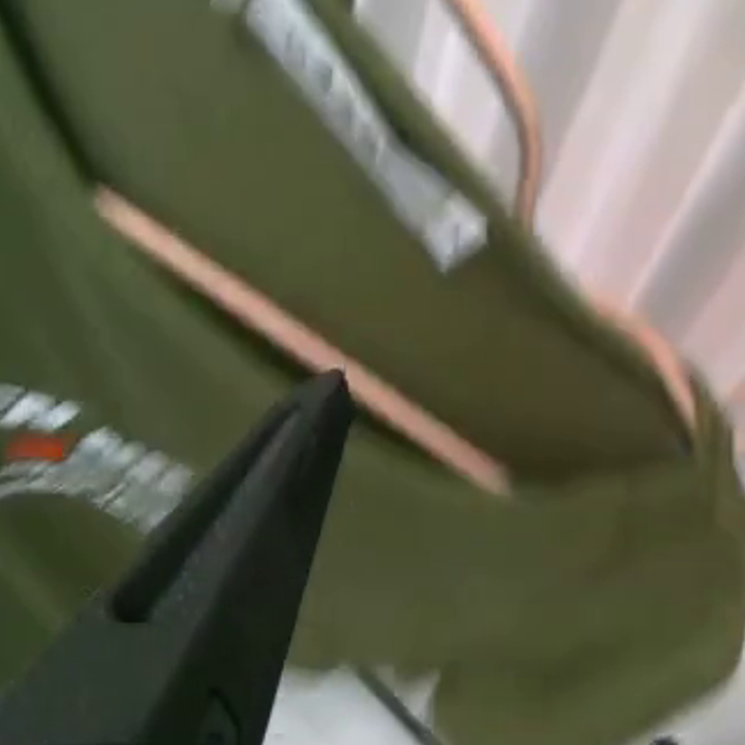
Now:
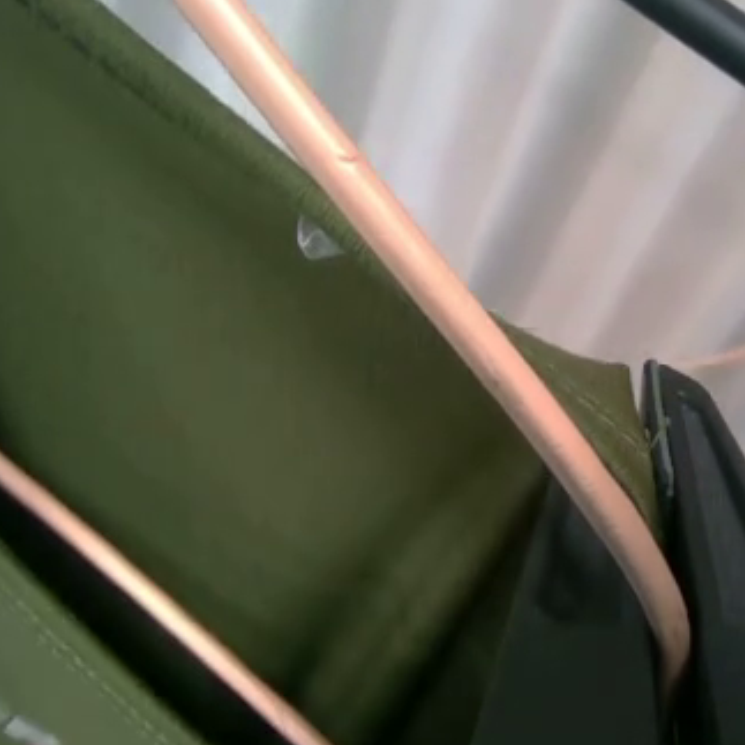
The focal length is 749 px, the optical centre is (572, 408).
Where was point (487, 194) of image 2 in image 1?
[700, 169]
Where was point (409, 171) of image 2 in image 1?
[623, 143]
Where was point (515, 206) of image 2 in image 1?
[727, 182]
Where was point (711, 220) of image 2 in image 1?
out of view
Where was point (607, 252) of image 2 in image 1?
out of view
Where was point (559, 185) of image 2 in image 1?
out of view
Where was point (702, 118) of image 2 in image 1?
out of view
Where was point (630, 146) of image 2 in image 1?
out of view
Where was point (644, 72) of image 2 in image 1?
out of view
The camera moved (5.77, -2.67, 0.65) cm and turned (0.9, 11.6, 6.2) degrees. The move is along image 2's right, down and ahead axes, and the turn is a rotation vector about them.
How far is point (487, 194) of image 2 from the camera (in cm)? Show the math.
In image 1: (700, 169)
Lens distortion: small
With the camera's turn undone = (700, 169) rotated by (-0.9, -11.6, -6.2) degrees = (522, 180)
Parallax in x = 522 - 487 = 35 px
Pixels from centre = 522 - 572 = -50 px
Depth = (focal length * move right - pixels from centre * move ahead) / parallax = (749 * 5.77 - (-50) * 0.65) / 35 = (4321.73 - (-32.5)) / 35 = 4354.23 / 35 = 124.4 cm
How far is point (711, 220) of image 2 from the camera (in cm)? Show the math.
In image 1: out of view, so can't triangulate
Estimated depth: about 110.4 cm
